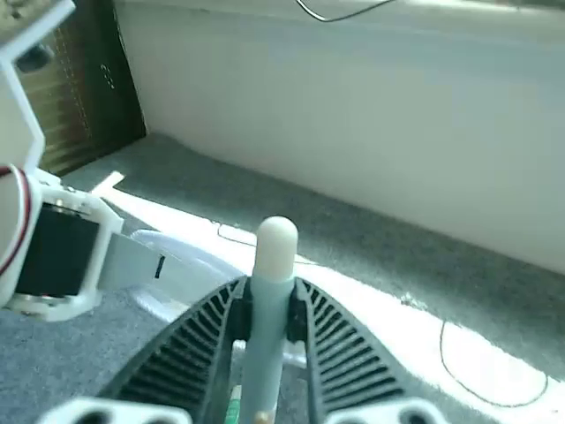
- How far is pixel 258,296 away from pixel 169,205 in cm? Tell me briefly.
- approx 51.1 centimetres
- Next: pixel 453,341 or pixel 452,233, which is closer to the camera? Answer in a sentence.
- The closer one is pixel 453,341.
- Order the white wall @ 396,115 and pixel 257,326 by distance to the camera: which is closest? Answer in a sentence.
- That's pixel 257,326.
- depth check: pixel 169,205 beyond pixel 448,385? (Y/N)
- Y.
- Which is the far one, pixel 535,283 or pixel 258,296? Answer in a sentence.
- Pixel 535,283, it's more distant.
